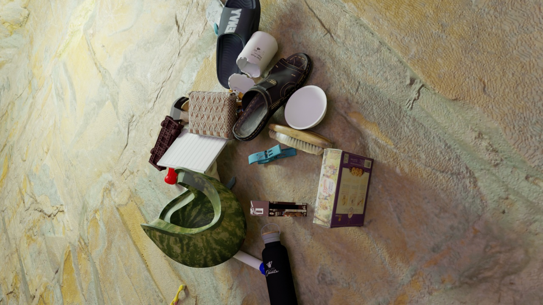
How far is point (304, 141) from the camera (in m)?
0.89
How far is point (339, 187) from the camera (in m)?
0.75
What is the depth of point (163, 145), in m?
1.19
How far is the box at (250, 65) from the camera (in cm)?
99.6
